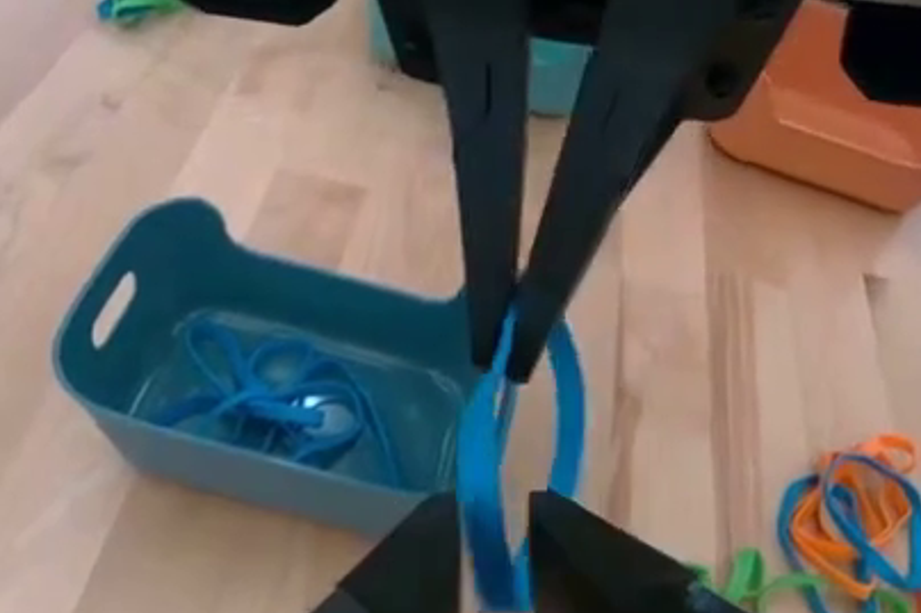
- end effector lateral offset to the blue basket at [286, 390]: Left by 69 mm
- gripper advance to level with the blue basket at [286, 390]: 194 mm
